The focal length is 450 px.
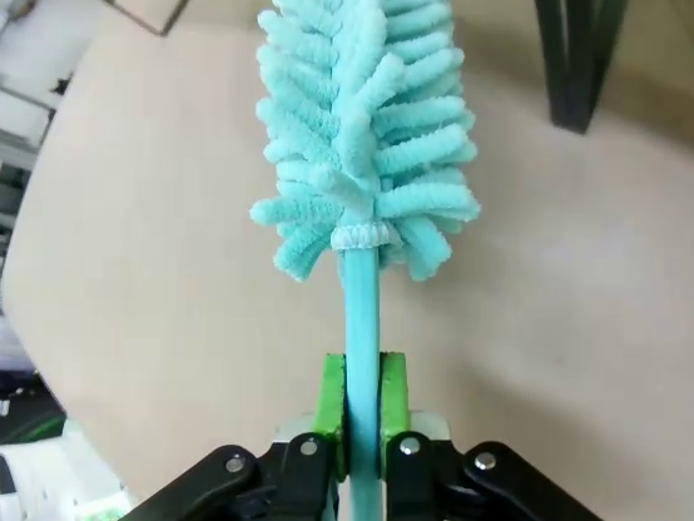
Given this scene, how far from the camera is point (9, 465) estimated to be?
1.290 ft

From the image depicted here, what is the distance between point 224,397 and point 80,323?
0.679 feet

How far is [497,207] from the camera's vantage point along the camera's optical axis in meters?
0.244

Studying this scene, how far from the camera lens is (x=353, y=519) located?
0.404ft

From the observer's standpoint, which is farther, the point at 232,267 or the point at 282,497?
the point at 232,267

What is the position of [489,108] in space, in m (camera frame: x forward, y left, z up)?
(0.254, -0.086, 0.092)

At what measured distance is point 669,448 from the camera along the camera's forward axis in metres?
0.179

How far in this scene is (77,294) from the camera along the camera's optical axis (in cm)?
40.9

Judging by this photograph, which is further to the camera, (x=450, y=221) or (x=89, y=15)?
(x=89, y=15)

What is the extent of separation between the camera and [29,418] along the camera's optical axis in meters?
1.517

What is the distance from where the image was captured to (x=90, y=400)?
377 mm

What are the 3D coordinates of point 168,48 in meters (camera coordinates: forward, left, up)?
(0.408, 0.184, 0.220)

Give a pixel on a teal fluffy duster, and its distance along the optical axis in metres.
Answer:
[362, 108], 0.112 metres

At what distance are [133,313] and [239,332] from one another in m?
0.124

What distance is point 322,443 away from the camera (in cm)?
9.8

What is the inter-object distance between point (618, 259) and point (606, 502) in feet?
0.431

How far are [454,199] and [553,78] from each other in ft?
0.386
